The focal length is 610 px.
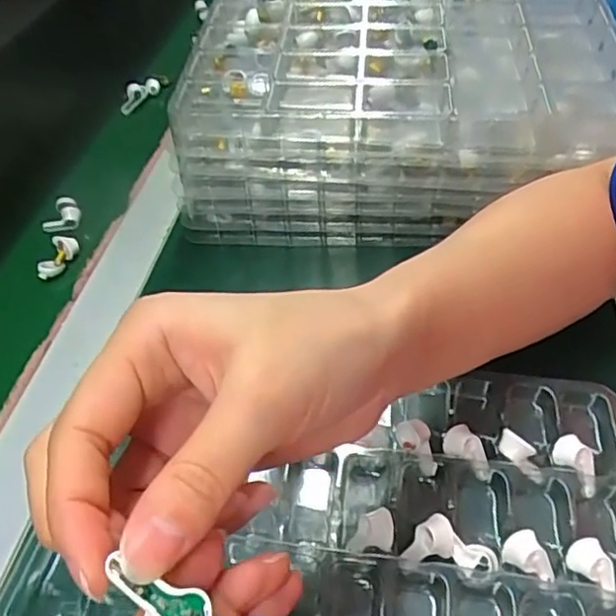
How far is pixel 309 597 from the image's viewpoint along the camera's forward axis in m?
0.24

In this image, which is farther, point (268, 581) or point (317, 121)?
point (317, 121)

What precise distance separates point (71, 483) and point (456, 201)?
0.31 metres

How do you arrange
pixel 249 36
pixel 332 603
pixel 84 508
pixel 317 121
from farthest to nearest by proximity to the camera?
pixel 249 36 → pixel 317 121 → pixel 332 603 → pixel 84 508

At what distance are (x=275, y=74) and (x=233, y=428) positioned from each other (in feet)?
1.13

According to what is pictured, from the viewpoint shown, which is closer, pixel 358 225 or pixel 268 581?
pixel 268 581

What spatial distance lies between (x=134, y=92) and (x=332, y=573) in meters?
0.57

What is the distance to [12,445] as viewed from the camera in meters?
0.32

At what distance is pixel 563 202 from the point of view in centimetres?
30.9

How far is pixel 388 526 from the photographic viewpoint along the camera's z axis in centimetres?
25.8

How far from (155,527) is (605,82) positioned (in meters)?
0.40

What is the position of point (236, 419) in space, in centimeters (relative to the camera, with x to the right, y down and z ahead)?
(-1.9, 2.9, 15.8)

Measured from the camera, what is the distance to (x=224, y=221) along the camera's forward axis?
42.7 centimetres

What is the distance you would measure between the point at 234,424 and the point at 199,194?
28.2cm

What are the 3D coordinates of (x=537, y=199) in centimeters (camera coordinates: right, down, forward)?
(11.7, -5.5, 31.0)

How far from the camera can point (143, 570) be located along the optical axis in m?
0.14

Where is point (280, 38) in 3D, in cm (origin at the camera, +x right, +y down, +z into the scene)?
(-2.1, -20.6, 46.4)

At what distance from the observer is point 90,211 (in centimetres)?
99.4

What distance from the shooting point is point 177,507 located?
0.15 metres

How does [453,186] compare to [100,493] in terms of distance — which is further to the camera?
[453,186]

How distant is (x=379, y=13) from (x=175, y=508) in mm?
434

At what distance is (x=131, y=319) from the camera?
178 mm

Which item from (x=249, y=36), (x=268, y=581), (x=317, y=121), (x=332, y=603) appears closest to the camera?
(x=268, y=581)
